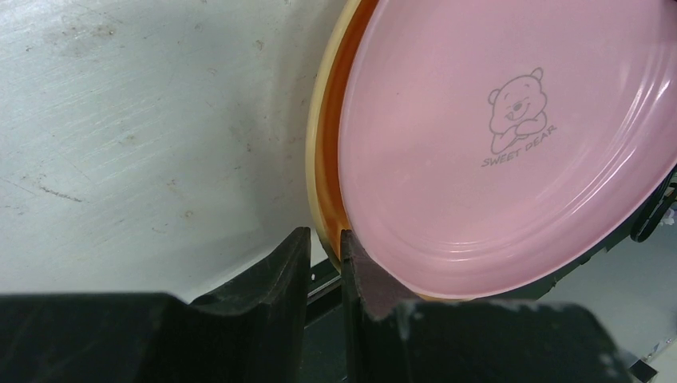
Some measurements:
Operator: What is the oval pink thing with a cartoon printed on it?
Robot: a pink plate
Operator: Please identify which of the pink plate @ column 495, row 159 and the surface at column 231, row 233 is nearest the camera.
Robot: the surface at column 231, row 233
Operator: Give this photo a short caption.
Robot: Gripper at the edge of stacked dishes
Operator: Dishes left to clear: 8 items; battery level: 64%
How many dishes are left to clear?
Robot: There are 8 items left to clear.
Operator: Please tell me the depth of the surface at column 100, row 344 as seen from the camera. Roughly is fine.
Robot: 3 cm
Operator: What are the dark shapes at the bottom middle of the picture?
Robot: They are the two black fingers of the gripper.
